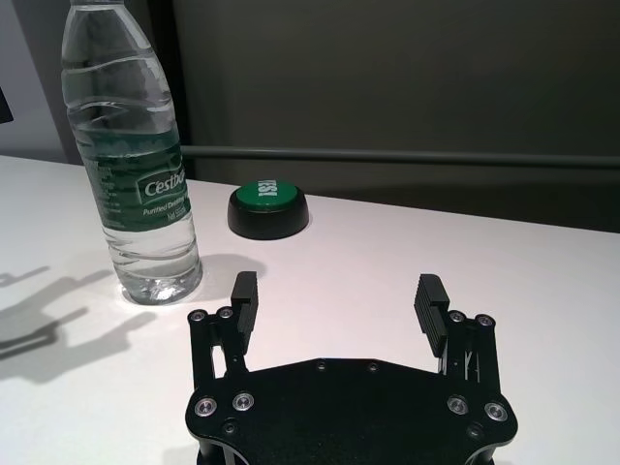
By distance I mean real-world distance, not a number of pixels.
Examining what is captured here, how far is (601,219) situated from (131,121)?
103.2cm

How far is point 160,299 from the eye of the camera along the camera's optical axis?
0.283 meters

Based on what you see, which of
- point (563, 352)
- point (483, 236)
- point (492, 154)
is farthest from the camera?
point (492, 154)

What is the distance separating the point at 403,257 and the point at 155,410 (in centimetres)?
23.0

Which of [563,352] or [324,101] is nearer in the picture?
[563,352]

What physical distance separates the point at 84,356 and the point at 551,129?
91.1 centimetres

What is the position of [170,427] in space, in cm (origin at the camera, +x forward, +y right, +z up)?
(20.4, -7.6, -10.3)

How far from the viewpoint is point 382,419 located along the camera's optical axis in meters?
0.096

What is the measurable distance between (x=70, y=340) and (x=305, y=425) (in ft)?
0.765

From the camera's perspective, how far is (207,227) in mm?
394

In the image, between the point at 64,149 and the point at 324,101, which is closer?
the point at 64,149

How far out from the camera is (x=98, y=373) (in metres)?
0.235

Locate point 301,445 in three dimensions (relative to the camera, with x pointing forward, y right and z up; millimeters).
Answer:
(90, -3, -50)

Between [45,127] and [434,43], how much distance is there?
70.1 centimetres

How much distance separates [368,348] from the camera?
0.829 feet

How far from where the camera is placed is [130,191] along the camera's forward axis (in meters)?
0.236

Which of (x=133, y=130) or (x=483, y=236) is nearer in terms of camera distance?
(x=133, y=130)

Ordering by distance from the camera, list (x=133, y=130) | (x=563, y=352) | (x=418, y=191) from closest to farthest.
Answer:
(x=133, y=130) < (x=563, y=352) < (x=418, y=191)

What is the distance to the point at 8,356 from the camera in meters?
0.248

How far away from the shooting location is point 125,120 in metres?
0.219

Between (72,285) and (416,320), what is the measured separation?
0.276 metres

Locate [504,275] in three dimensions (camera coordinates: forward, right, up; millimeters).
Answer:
(322, 163, -33)

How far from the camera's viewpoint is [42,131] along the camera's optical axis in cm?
56.4
